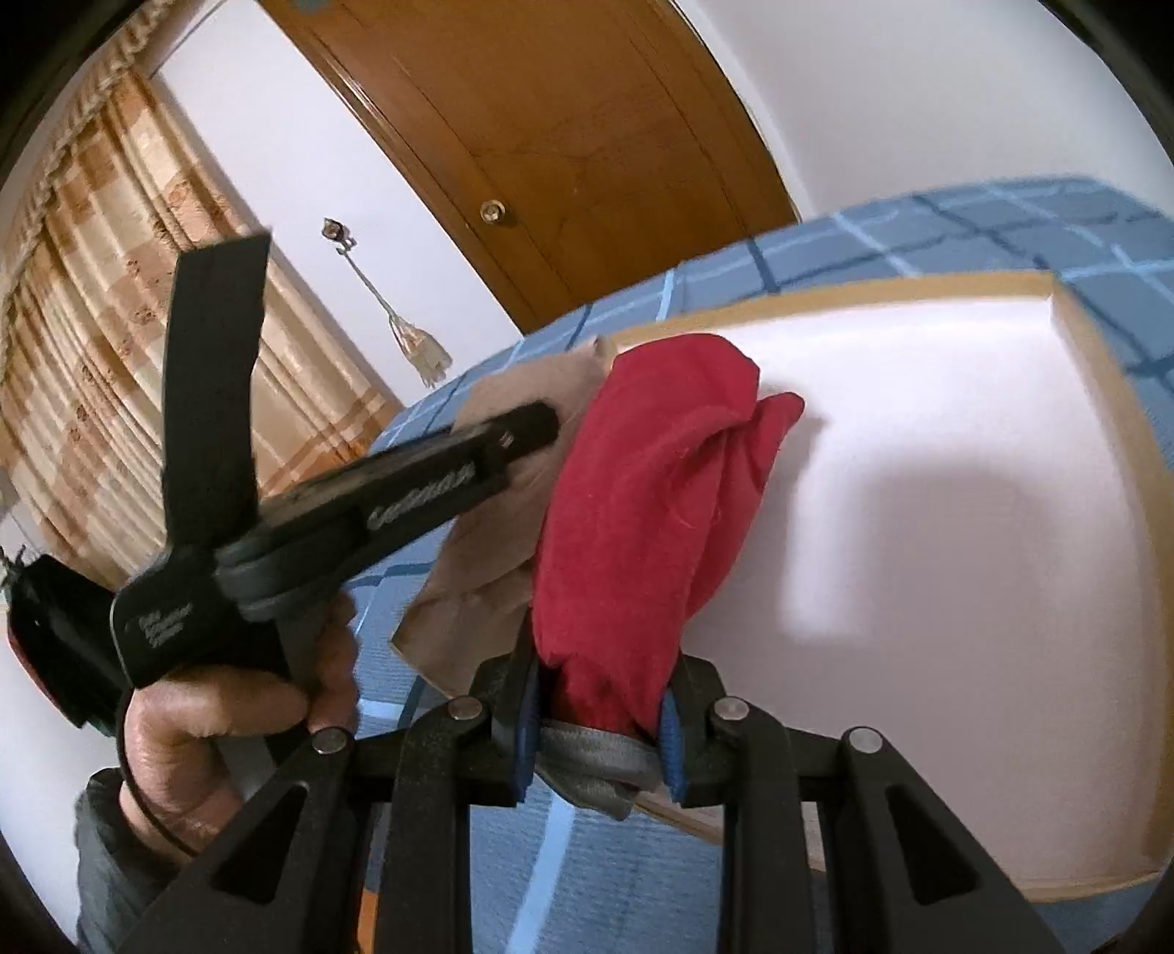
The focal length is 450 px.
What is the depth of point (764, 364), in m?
0.227
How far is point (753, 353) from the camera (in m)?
0.235
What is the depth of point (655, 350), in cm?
15.1
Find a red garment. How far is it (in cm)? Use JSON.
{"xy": [658, 492], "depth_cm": 11.0}
